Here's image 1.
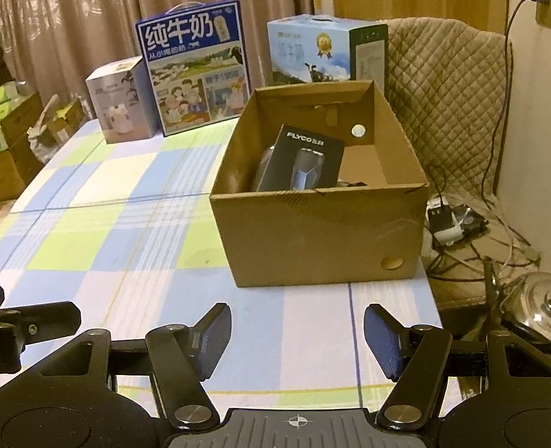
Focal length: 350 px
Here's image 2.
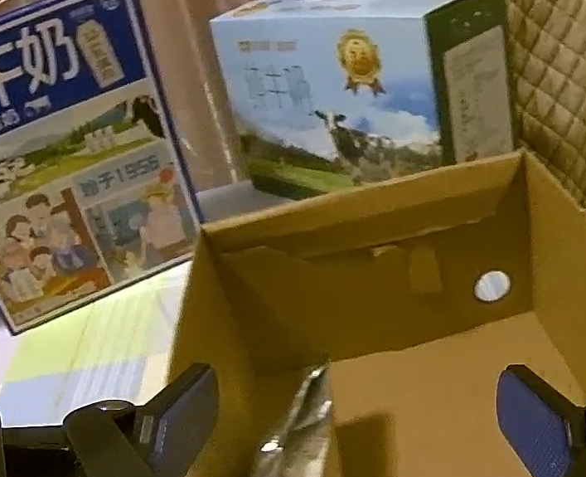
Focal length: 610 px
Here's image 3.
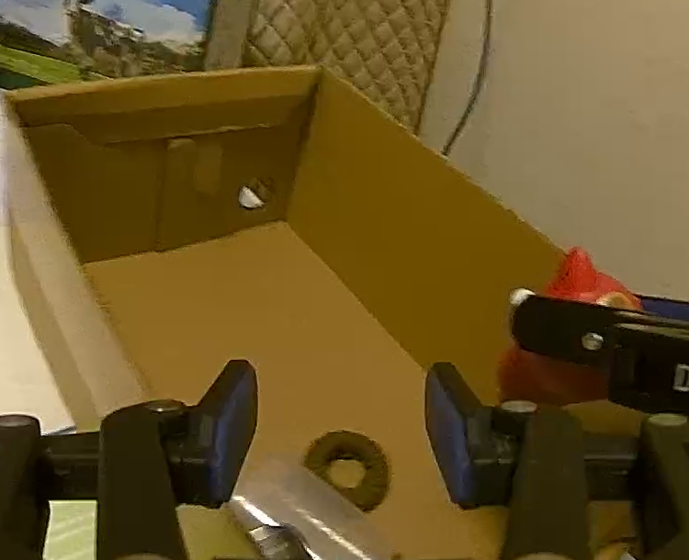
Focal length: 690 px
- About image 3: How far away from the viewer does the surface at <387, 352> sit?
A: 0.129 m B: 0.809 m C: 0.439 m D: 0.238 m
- C
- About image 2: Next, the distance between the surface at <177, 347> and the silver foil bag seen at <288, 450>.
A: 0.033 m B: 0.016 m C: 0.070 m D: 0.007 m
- C
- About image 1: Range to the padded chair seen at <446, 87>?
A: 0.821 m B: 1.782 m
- A
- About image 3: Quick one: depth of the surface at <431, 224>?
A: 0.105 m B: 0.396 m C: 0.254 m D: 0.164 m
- B
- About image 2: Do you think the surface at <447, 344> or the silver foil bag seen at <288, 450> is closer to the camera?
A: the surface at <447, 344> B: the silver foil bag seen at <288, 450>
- B
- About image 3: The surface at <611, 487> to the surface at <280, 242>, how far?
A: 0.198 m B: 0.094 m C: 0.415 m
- C
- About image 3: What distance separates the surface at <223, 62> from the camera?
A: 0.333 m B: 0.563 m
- B
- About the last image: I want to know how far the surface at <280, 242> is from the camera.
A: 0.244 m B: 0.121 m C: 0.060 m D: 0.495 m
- D
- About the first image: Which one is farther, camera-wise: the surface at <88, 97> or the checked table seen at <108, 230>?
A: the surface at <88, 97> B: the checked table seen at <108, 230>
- A
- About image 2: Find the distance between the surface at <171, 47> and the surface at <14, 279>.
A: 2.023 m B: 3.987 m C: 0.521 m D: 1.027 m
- D
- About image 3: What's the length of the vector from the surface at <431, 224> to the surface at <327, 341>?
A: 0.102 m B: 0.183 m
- A
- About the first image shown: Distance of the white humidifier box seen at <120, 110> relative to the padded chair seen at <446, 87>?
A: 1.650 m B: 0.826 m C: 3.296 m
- B
